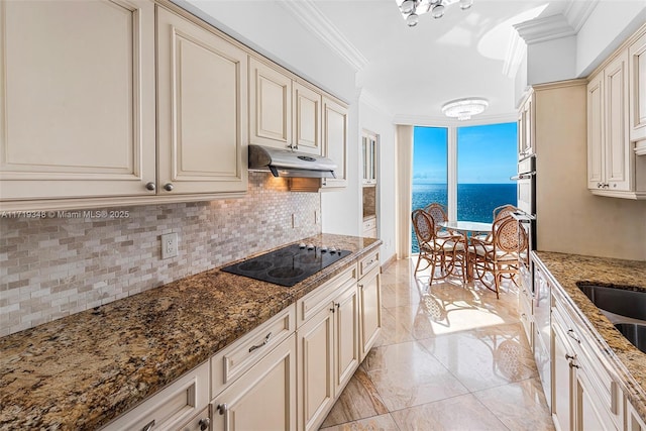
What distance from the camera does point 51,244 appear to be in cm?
108

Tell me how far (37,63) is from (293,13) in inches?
59.9

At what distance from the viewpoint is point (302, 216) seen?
2568mm

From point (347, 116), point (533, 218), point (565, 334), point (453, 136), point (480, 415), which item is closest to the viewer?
point (565, 334)

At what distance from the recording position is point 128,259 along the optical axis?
1.32 m

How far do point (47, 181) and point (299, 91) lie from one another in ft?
4.87

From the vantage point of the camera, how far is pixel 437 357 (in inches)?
97.7

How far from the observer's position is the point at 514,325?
304 centimetres

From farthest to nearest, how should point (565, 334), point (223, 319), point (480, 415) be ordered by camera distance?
point (480, 415), point (565, 334), point (223, 319)

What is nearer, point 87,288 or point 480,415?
point 87,288

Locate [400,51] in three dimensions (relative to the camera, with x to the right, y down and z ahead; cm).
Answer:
(71, -150, 271)

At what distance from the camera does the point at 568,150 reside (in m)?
2.14

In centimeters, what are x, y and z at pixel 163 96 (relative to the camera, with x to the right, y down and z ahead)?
(-62, -46, 114)

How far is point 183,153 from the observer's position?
4.06ft

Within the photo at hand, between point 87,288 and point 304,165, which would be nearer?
point 87,288

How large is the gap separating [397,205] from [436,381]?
3.69 meters

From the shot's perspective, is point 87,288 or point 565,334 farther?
point 565,334

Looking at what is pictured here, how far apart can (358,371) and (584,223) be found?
1984mm

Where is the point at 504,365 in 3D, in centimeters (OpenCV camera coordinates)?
(144, 120, 236)

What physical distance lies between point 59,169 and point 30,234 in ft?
1.19

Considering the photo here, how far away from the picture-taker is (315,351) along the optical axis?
1.60 metres

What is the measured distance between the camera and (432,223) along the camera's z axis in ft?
14.1

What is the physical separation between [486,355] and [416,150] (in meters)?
4.02
